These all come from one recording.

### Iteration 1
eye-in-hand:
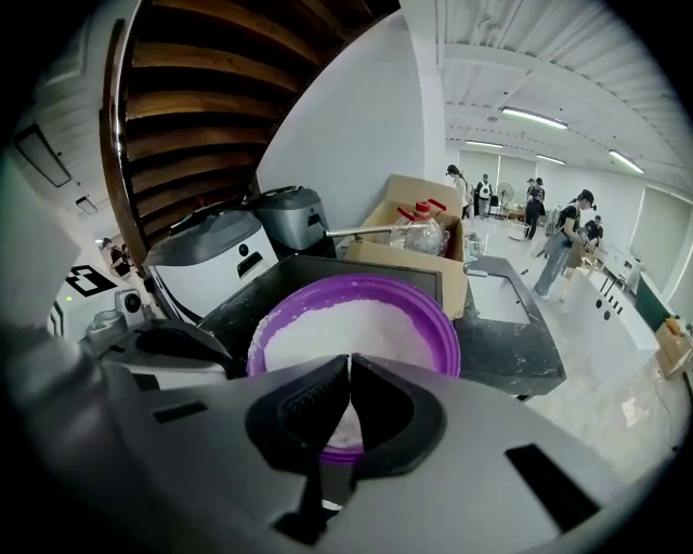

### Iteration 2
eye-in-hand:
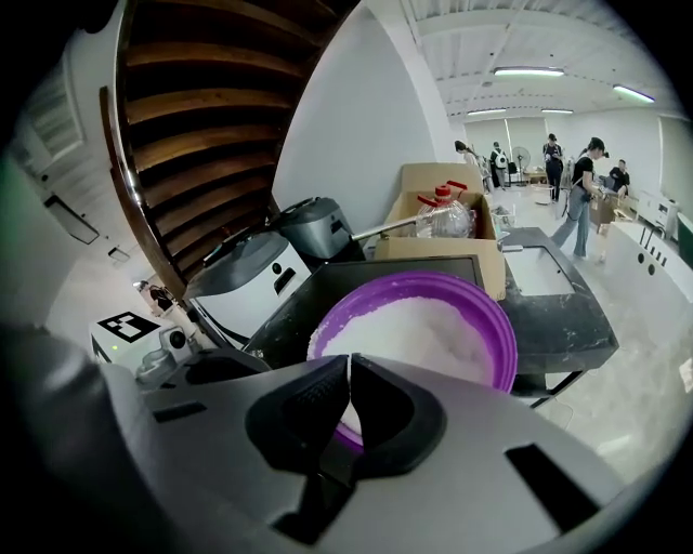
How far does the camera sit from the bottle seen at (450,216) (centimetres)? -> 58.2
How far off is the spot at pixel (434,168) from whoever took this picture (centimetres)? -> 94.7
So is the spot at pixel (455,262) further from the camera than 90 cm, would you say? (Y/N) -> N
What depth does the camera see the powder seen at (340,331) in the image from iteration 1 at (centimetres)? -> 17.8
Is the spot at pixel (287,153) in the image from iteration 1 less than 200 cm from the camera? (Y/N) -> Y
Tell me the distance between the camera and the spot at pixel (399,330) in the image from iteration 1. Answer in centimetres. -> 16.7
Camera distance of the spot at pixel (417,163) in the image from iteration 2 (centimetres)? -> 99.9
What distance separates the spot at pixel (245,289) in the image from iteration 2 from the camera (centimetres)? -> 56.2
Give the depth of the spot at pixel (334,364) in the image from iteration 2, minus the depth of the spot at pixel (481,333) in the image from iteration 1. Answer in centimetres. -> -45.6
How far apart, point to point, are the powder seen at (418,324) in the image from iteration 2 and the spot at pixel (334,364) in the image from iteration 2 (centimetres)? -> 11.7
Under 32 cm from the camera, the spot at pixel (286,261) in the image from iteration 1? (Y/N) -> N
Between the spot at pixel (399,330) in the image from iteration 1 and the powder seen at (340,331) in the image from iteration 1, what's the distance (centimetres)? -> 6.4
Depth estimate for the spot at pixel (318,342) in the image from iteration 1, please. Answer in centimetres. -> 16.4
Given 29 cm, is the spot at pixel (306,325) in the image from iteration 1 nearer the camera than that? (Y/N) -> Y
